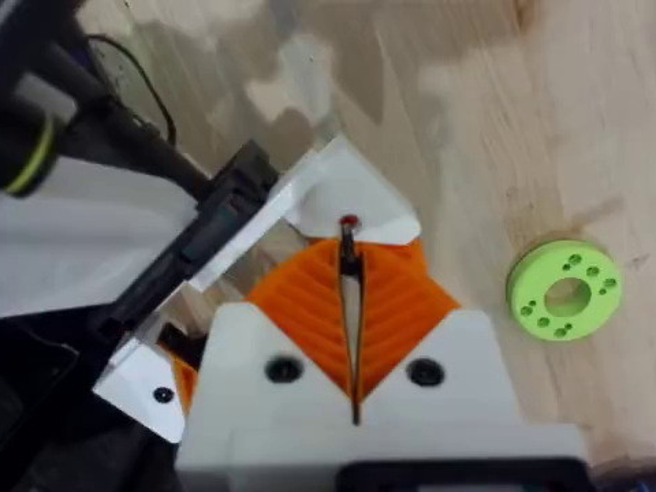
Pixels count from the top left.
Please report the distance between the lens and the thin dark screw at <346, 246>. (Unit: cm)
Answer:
About 18.4 cm.
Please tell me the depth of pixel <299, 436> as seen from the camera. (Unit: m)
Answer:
It's about 0.114 m away.
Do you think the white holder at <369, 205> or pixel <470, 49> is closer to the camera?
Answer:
It's the white holder at <369, 205>.
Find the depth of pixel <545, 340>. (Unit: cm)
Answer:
Looks like 44.2 cm.
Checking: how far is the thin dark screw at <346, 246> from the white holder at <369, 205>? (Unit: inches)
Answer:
It comes to 1.5 in.
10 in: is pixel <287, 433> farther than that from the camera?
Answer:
nope
